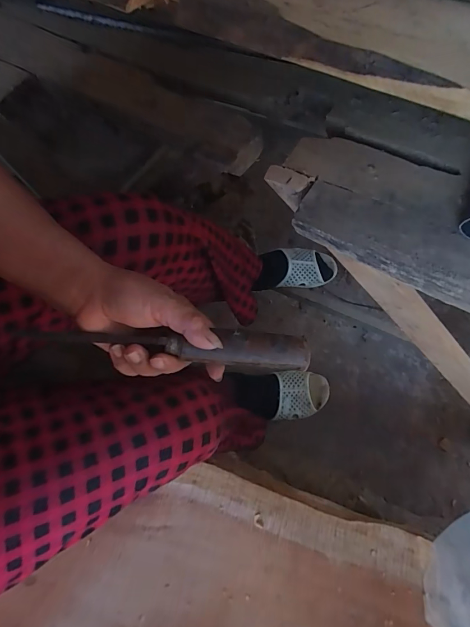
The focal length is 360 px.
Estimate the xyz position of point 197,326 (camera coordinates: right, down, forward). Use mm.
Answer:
(-26, 5, 303)

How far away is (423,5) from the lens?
0.740 feet

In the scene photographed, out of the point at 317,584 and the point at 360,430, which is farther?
the point at 360,430

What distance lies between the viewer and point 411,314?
1.285ft

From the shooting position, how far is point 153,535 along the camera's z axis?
47.1 centimetres

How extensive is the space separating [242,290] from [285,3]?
0.408m

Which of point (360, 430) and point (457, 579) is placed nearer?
point (457, 579)

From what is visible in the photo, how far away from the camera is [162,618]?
1.472ft

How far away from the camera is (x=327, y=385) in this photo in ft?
2.629

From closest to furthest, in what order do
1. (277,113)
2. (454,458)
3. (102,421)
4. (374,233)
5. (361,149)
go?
(374,233), (361,149), (277,113), (102,421), (454,458)

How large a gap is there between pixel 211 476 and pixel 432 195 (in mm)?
412

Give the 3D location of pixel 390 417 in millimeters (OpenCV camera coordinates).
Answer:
(349, 215, 784)

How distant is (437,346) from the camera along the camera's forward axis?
1.383 feet

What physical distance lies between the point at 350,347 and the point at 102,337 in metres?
0.660

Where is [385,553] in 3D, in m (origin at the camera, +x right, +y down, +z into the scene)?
(0.185, 0.273, 0.454)

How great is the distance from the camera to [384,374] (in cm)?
82.0

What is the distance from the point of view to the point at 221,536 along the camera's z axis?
469mm

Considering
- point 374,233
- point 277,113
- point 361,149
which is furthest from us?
point 277,113

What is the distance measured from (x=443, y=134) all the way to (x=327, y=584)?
49.9cm

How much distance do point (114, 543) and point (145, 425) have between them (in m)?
0.152

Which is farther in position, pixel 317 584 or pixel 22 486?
pixel 317 584

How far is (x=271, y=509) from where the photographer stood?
47.5cm

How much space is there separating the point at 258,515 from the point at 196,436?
0.138 meters
